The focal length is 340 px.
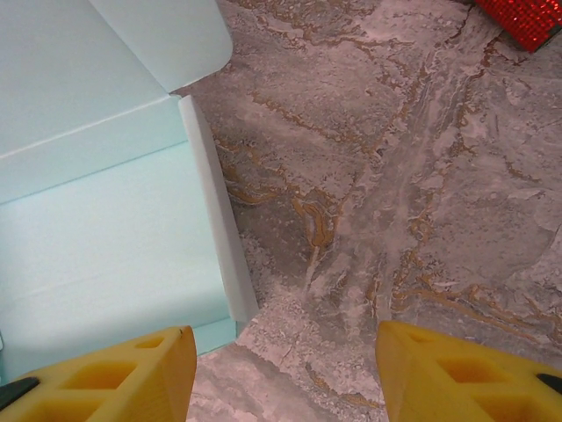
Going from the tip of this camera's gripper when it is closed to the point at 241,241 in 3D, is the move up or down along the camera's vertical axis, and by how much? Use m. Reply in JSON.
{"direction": "up", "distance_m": 0.020}

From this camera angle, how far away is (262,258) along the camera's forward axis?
0.176 m

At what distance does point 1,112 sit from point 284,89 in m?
0.127

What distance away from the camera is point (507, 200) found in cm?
16.5

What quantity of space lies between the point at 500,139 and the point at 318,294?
0.120 m

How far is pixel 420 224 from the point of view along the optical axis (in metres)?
0.169

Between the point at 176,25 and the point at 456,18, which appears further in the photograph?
the point at 456,18

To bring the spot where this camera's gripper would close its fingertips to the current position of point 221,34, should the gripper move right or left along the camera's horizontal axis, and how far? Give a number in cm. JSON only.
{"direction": "left", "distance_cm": 2.2}

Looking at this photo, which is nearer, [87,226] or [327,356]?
[327,356]

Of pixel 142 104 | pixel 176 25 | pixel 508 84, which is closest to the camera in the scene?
pixel 176 25

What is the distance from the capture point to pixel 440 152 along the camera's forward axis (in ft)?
0.568

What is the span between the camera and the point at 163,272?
181 millimetres

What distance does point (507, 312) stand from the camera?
15.8 centimetres

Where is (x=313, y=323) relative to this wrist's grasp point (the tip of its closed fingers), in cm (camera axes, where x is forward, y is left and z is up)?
(7.5, -1.4, -1.9)

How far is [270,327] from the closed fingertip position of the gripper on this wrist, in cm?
8.0

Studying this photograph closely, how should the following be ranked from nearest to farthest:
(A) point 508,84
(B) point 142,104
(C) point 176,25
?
(C) point 176,25 → (B) point 142,104 → (A) point 508,84

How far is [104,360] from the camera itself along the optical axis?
2.83 inches

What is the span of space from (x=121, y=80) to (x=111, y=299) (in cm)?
11.3

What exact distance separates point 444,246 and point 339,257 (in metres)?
0.051

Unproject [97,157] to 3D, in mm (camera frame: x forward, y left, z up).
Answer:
(180, 98, 28)

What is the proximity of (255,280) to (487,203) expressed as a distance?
0.396ft

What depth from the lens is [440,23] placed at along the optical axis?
18.4cm

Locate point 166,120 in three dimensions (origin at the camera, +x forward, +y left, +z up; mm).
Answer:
(166, 56, 44)

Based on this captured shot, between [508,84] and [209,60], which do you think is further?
[508,84]

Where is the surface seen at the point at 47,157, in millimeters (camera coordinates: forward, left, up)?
(168, 116, 26)

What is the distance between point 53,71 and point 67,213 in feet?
0.321

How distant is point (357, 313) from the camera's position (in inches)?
6.54
